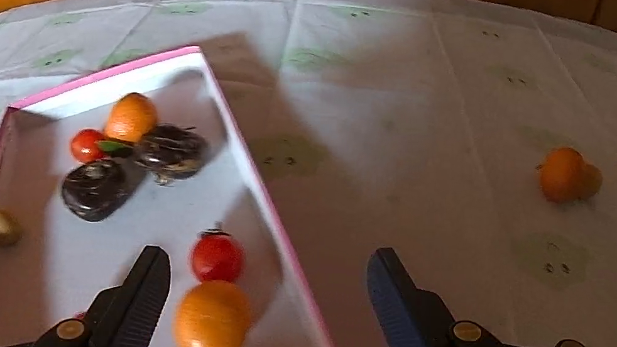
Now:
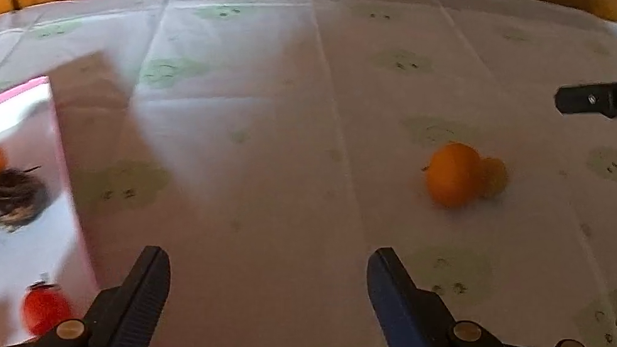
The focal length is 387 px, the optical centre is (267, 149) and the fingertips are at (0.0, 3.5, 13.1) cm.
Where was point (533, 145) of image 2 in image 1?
out of view
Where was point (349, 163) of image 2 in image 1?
[479, 156]
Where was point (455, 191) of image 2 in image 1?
[565, 187]
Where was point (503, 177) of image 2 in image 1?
[598, 183]
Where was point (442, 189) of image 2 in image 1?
[554, 184]
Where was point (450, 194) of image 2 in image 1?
[561, 189]
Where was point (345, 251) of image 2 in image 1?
[483, 229]
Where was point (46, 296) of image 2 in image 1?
[223, 243]
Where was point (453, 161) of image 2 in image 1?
[565, 162]
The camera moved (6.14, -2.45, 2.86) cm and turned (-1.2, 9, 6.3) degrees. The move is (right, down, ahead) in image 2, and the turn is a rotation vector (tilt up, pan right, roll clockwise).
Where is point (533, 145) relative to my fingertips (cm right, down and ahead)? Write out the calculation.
In image 1: out of view, so can't triangulate
Depth by eye ≈ 26.7 cm
Right of the camera ≈ 22.2 cm
Down from the camera ≈ -0.4 cm
From the fingertips = (right, down, depth) - fingertips = (22.2, -0.4, 26.7) - (0.0, 3.5, 13.1) = (22.2, -3.9, 13.6) cm
Between the fingers? no
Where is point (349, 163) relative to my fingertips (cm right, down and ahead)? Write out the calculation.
In image 1: (479, 156)
Lens distortion: too large to triangulate
Depth by eye ≈ 25.1 cm
Right of the camera = (x - centre x) × depth / focal length = (349 - 267) × 25.1 / 387 = 5.3 cm
Down from the camera = (y - centre y) × depth / focal length = (163 - 149) × 25.1 / 387 = 0.9 cm
From the fingertips = (right, down, depth) - fingertips = (5.3, 0.9, 25.1) - (0.0, 3.5, 13.1) = (5.3, -2.6, 12.0) cm
Between the fingers? no
